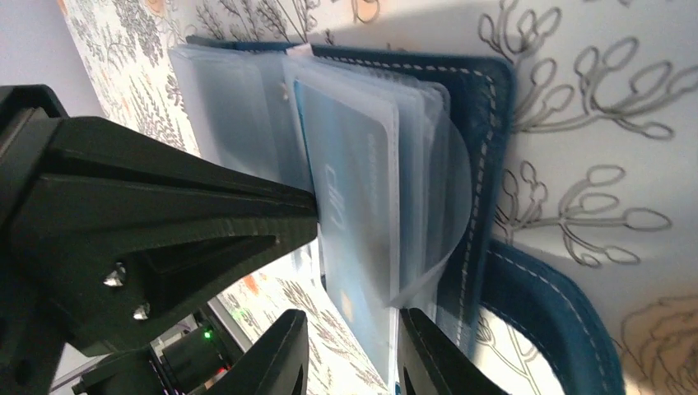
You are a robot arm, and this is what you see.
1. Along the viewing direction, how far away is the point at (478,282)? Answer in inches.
3.5
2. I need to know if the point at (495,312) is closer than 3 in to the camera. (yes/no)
No
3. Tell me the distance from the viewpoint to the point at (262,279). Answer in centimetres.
24.1
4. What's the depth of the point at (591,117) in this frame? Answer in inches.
2.3
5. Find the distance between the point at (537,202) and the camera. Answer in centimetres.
7.2
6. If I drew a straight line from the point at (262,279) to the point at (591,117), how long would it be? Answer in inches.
8.6
